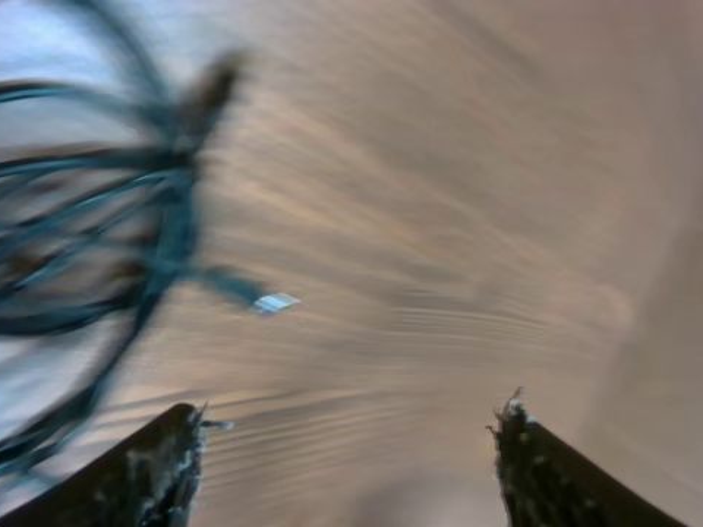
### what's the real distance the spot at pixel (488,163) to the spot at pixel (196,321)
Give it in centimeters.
24.5 cm

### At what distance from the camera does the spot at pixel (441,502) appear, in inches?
21.7 in

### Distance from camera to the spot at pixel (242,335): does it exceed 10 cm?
yes

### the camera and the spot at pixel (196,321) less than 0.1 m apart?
no

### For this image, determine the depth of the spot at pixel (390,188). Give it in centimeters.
30.9 cm

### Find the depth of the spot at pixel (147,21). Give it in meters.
0.188 m

